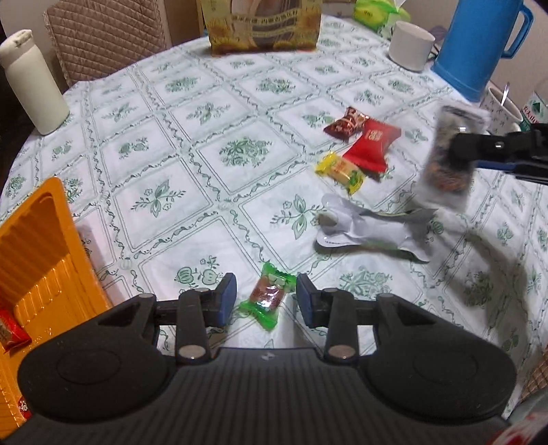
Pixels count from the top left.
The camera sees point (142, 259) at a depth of 20 cm.
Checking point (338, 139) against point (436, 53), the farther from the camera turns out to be point (436, 53).
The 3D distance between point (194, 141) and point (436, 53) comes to 61 cm.
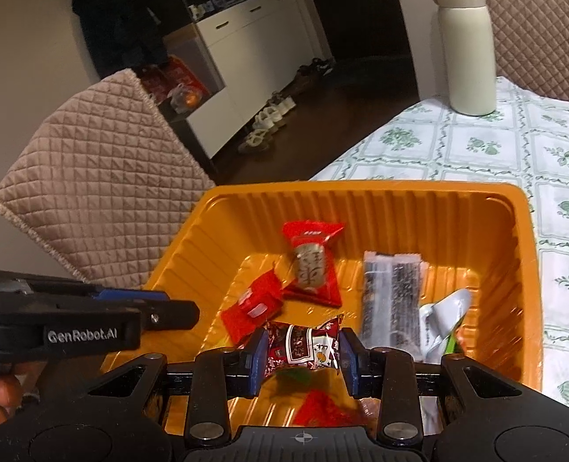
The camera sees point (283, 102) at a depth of 228 cm.
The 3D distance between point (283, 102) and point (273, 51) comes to 46 cm.
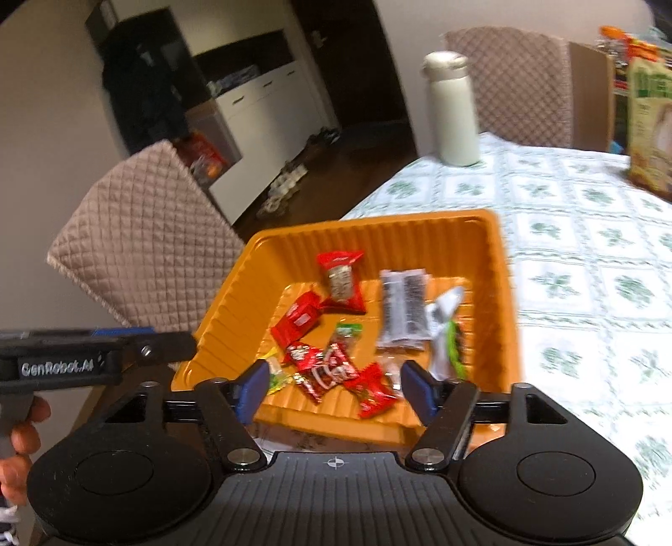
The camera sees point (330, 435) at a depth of 18 cm.
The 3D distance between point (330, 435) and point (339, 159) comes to 253 cm.
